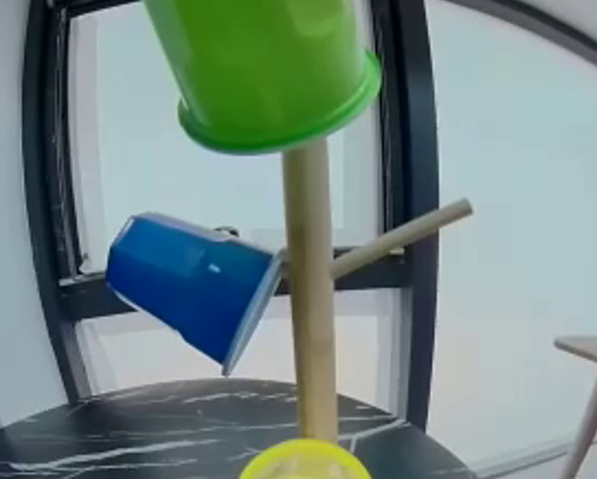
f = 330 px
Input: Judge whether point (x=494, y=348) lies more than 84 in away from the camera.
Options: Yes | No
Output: No
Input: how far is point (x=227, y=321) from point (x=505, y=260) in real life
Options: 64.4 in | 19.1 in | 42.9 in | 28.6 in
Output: 42.9 in
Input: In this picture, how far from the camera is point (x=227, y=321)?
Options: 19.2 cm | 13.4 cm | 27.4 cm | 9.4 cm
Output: 13.4 cm
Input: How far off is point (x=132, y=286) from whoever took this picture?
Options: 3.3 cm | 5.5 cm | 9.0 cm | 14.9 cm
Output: 14.9 cm
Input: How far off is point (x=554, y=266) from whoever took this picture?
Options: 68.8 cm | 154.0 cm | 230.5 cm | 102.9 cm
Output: 102.9 cm
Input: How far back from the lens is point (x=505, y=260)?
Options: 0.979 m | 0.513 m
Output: 0.979 m
